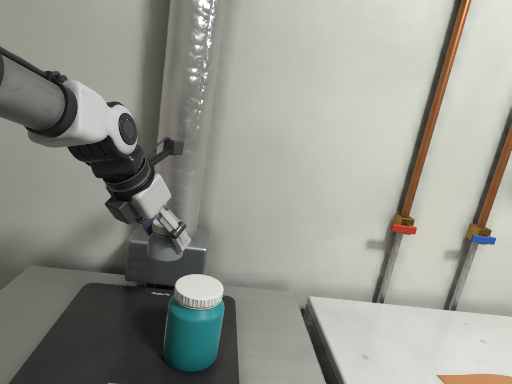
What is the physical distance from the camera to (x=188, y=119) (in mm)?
636

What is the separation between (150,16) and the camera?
67.7cm

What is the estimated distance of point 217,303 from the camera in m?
0.500

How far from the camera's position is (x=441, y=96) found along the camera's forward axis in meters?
0.739

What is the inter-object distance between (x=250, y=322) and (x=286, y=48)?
564 millimetres

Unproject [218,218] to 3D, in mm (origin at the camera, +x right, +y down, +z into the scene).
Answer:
(-87, 62, 798)

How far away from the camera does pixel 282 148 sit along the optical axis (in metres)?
0.768

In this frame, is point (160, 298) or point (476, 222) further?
point (476, 222)

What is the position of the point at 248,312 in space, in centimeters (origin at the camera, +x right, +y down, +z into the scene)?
(-1.6, 25.0, 71.3)

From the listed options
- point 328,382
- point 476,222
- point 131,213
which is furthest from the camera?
point 476,222

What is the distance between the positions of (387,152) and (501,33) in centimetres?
34.4

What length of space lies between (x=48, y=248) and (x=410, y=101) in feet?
2.894

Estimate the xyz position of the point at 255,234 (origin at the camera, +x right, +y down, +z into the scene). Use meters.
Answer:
(-0.001, 0.101, 0.816)

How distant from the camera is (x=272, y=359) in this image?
59.1cm

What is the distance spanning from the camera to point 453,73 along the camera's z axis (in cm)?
75.7

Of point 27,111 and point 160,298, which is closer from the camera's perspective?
point 27,111

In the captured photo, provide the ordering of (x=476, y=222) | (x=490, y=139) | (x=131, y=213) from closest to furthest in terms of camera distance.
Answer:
(x=131, y=213) < (x=490, y=139) < (x=476, y=222)

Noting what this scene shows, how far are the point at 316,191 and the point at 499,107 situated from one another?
0.460m

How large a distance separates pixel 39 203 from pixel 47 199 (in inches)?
0.79

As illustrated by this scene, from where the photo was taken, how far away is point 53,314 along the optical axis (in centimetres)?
61.0

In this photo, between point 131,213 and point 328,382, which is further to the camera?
point 328,382

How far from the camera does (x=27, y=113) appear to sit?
302 millimetres

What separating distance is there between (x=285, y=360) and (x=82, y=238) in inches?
20.44
